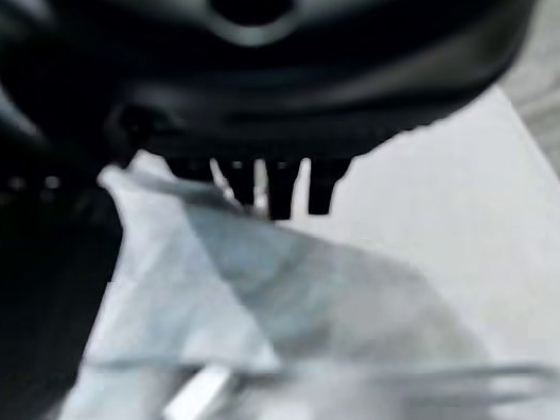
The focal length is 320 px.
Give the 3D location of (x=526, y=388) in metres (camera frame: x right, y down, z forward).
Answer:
(0.101, 0.073, 0.128)

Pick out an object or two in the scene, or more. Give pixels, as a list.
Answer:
- cloth [284,315]

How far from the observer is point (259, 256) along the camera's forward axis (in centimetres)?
13.9

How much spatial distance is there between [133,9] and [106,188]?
1.30 inches

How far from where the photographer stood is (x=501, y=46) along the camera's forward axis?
0.173 ft

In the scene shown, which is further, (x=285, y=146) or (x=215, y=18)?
(x=285, y=146)

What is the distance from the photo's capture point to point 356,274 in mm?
156

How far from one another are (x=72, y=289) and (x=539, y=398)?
0.170 metres

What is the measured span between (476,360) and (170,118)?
0.501 ft

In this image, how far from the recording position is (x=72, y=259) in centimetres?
5.6

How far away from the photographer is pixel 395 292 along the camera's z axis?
0.509 ft

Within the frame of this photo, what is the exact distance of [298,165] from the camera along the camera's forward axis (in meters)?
0.112

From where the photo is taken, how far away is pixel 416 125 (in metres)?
0.067

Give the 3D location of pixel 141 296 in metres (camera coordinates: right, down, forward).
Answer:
(-0.055, 0.034, 0.123)

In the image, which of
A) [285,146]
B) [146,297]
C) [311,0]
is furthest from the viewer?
[146,297]

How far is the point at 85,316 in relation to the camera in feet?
0.201

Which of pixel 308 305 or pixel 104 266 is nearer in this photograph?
pixel 104 266

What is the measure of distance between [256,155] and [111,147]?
0.032 meters
